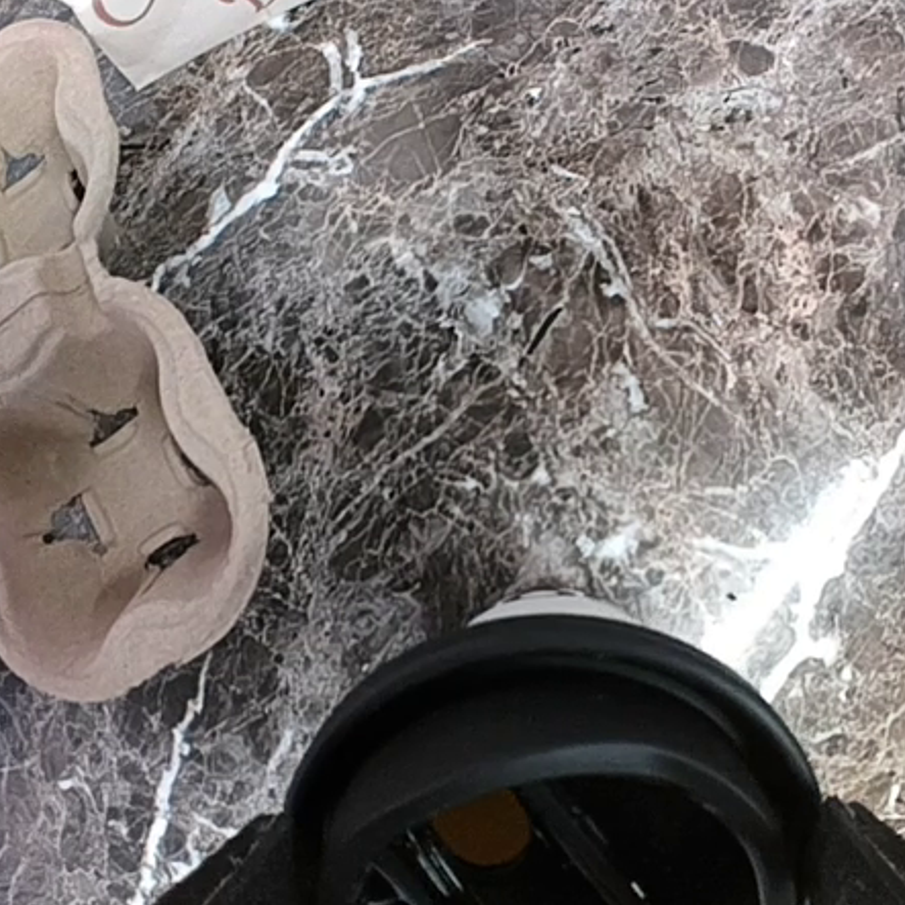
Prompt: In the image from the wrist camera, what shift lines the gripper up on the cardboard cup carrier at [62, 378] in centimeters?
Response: 14.1 cm left, then 4.6 cm up

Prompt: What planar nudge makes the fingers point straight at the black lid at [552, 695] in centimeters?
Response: 0.1 cm left, then 2.4 cm up

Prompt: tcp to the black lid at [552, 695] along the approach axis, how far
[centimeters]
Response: 0.9 cm

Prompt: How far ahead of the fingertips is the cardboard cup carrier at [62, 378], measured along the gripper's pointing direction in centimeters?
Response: 10.1 cm

